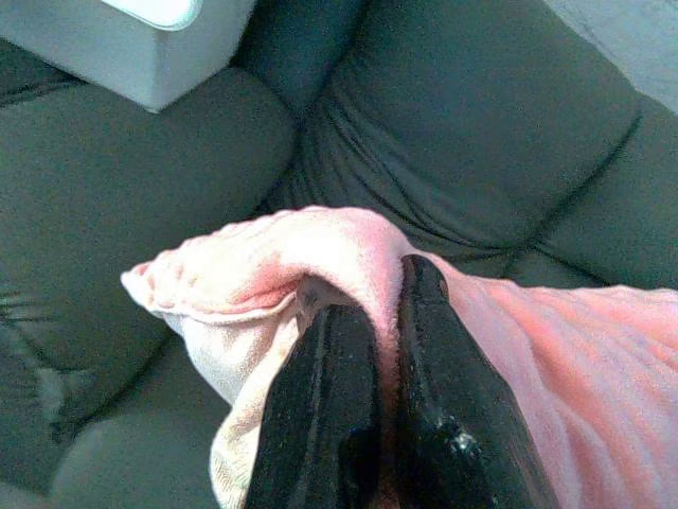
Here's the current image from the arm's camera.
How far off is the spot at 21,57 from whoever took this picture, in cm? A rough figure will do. 45 centimeters.
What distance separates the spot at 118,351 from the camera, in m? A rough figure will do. 0.37 meters.
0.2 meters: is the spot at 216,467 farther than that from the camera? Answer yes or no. No.
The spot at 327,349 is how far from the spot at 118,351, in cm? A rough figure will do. 36 centimeters.
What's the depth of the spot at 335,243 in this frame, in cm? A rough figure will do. 9 centimeters.
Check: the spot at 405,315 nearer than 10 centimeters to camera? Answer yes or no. Yes.
